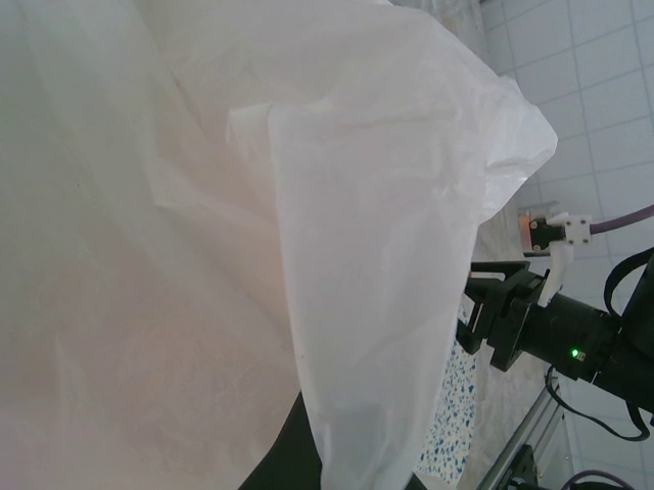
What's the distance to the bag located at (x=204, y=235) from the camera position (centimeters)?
24.0
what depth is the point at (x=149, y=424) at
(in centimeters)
20.9
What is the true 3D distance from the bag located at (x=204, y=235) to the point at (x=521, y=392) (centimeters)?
56.4
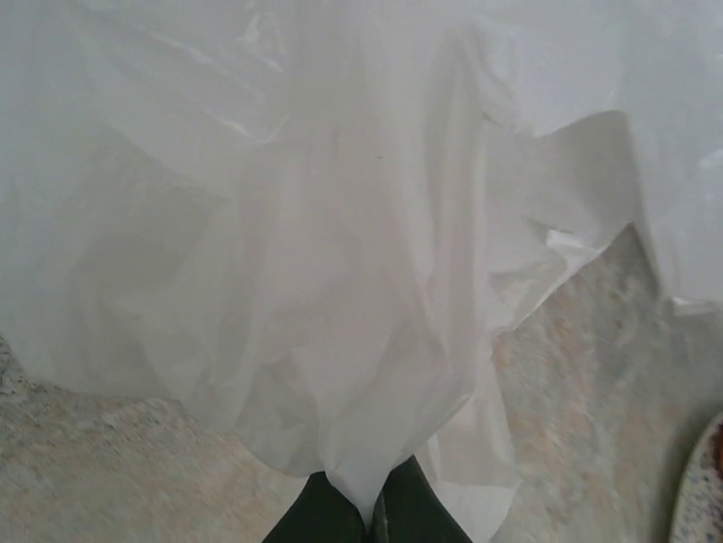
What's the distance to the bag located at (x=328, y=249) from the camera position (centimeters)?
18.1
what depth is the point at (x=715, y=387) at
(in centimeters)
31.3
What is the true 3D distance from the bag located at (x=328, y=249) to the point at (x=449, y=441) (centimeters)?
10.1
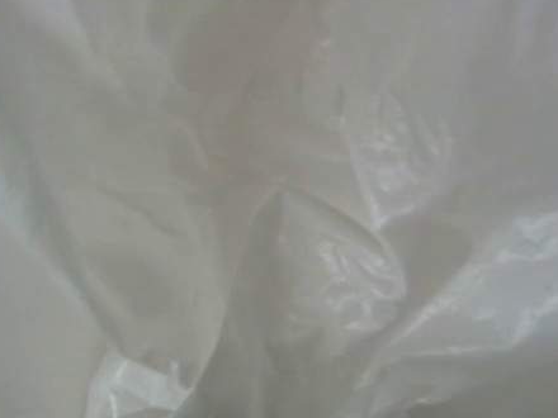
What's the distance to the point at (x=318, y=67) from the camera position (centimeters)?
26.4
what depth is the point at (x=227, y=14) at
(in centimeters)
28.7
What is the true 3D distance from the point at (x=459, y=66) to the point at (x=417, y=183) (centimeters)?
6.2
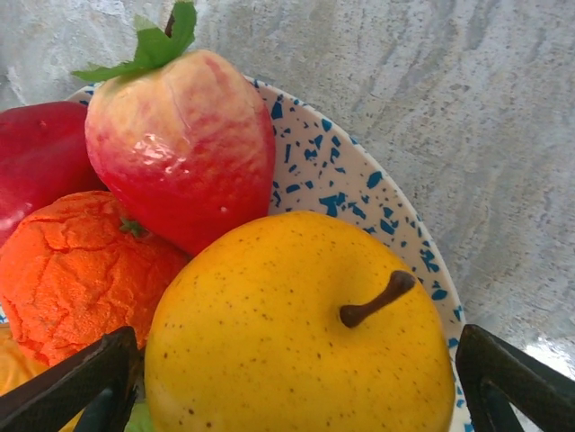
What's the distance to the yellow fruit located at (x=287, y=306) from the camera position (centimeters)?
7.4
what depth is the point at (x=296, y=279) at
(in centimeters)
7.8
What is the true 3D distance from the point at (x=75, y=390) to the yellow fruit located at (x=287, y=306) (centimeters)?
4.5
